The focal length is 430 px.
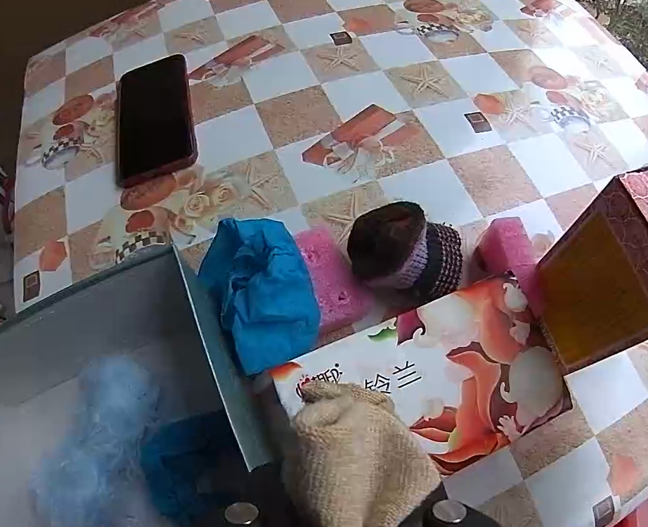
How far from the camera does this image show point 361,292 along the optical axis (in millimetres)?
284

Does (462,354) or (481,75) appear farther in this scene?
(481,75)

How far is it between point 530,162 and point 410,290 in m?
0.191

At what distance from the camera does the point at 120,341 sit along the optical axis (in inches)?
10.73

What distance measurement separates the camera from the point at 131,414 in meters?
0.233

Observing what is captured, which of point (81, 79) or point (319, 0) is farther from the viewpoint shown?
point (319, 0)

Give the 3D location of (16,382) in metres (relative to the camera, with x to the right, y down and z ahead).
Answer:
(-0.227, 0.078, 0.250)

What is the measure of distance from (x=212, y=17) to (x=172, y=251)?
39.5 centimetres

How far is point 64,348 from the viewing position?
0.250 m

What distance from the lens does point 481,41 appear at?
0.437 meters

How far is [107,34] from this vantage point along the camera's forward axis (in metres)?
0.463

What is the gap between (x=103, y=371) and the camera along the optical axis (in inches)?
9.64

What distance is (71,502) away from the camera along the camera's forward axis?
0.665ft

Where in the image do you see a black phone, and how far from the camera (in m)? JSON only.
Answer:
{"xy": [156, 119], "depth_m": 0.380}

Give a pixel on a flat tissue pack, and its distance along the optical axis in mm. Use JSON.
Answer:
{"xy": [465, 354], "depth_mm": 221}

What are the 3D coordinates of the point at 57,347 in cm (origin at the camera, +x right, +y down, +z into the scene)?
(-17.8, 5.0, 24.5)

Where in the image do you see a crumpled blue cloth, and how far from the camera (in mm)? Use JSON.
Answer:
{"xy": [261, 291], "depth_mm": 240}

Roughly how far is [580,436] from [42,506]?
14.79 inches

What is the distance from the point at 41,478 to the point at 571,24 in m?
0.763

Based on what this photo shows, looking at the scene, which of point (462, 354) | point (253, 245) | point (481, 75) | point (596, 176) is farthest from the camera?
point (481, 75)

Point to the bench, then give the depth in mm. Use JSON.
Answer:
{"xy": [423, 179], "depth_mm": 351}

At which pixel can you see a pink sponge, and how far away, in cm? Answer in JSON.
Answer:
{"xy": [332, 277], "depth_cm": 28.7}

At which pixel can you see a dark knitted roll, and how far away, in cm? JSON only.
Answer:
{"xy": [402, 256], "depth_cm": 25.3}
